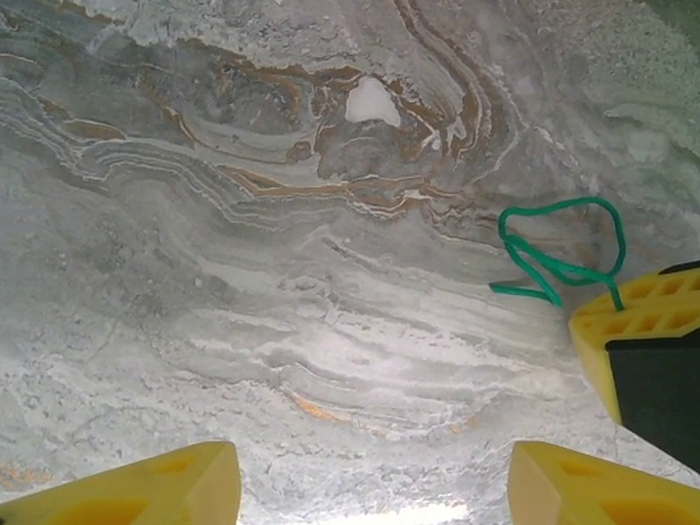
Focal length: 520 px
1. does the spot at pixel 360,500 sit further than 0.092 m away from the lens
Yes.
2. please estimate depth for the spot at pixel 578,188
Around 0.220 m.
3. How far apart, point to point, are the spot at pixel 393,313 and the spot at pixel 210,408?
Roughly 0.072 m.
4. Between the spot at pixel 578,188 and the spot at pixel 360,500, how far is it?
They're about 0.154 m apart.
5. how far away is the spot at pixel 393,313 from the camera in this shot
0.193 m from the camera.
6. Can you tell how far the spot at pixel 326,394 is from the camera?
Looks like 0.184 m.
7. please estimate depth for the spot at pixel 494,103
0.209 m, roughly.
